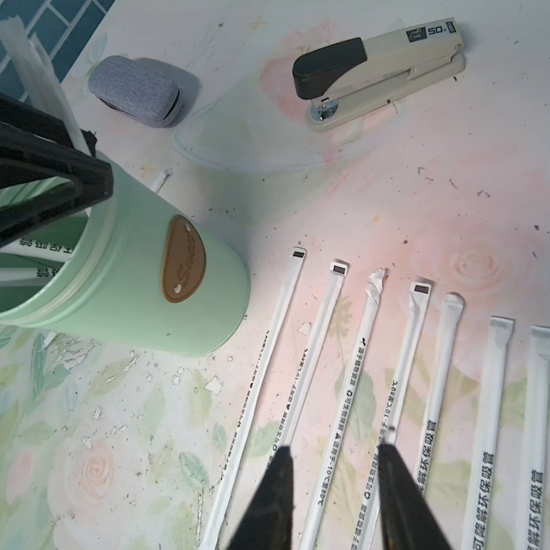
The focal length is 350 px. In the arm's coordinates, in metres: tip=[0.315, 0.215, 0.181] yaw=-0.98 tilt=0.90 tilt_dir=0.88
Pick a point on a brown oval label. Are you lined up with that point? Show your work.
Brown oval label: at (185, 260)
Going straight down, the gripper lands at: (407, 431)
Error right in the picture ≈ -0.133 m
Error up in the picture ≈ 0.100 m
Picture right, in the arm's axes = (cos(yaw), sin(yaw)) = (cos(-0.98), sin(-0.98)) = (0.557, -0.830)
Picture up, in the arm's axes = (-sin(yaw), cos(yaw)) = (0.830, 0.557)
Move = error right × picture right + error up × picture up = -0.133 × (0.557, -0.830) + 0.100 × (0.830, 0.557) = (0.009, 0.166) m
Target = tip + move = (0.315, 0.215) + (0.009, 0.166) = (0.324, 0.381) m
Distance to move = √(0.009² + 0.166²) = 0.166 m
Lined up (within 0.02 m)? 0.166 ≥ 0.02, so no
